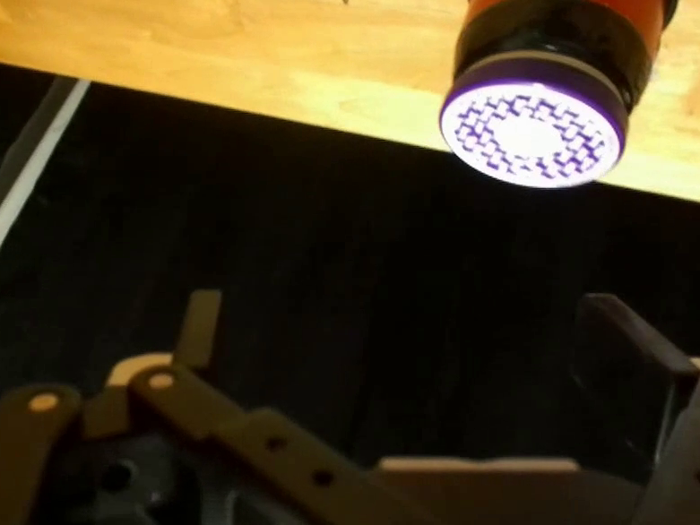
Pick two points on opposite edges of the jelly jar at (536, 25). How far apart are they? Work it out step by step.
Physical size: about 6.9 cm
Edge pixels: (467, 11), (658, 52)
Apparent size = sqrt((658 - 467)^2 + (52 - 11)^2) = 195 px
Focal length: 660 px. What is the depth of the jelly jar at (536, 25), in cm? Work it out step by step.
Depth = focal length * physical size / apparent size = 660 * 6.9 / 195 = 23.4 cm
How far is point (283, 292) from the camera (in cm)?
78.5
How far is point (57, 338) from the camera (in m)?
0.83
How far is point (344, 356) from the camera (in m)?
0.74
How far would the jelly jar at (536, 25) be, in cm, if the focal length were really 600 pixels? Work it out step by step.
Depth = focal length * physical size / apparent size = 600 * 6.9 / 195 = 21.2 cm
